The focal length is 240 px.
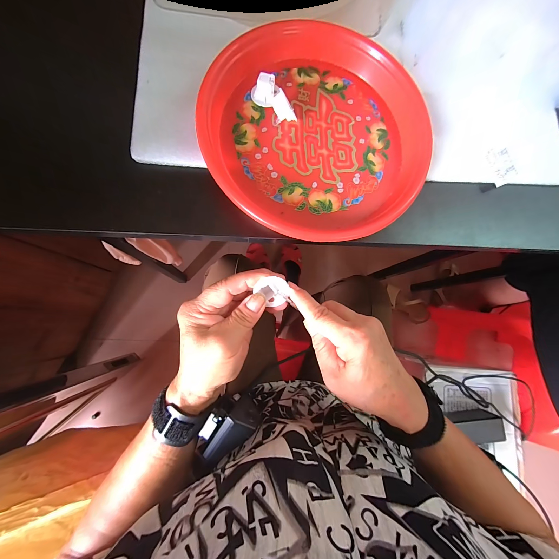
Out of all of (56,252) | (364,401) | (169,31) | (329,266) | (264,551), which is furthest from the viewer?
(329,266)

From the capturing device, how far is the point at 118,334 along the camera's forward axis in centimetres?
90.8

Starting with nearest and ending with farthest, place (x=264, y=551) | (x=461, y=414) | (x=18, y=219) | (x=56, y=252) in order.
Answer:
(x=264, y=551) → (x=18, y=219) → (x=461, y=414) → (x=56, y=252)

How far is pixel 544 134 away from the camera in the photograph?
1.022ft

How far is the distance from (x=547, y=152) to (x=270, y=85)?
13.96 inches

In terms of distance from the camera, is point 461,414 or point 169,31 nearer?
point 169,31

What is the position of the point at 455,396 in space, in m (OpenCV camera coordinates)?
(0.412, 0.274, 0.568)

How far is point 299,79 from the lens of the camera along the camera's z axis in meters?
0.28

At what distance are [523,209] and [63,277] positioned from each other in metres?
1.00

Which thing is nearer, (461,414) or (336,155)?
(336,155)

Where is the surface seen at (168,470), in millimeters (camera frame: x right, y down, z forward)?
(-102, 177, 223)

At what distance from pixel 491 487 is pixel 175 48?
1.746 ft

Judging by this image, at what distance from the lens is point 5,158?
0.958 feet

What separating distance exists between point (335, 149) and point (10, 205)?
1.309 ft

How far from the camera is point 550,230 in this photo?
0.977ft

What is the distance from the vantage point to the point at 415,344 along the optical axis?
1.06m

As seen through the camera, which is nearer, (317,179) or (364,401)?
(364,401)

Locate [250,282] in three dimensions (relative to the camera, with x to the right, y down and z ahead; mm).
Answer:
(-26, 3, 213)

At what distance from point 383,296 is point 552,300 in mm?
429

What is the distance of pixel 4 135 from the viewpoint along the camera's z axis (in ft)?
0.95

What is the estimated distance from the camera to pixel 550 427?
1.943ft

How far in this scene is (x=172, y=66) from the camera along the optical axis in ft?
0.86

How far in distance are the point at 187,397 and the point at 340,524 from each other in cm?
14.2
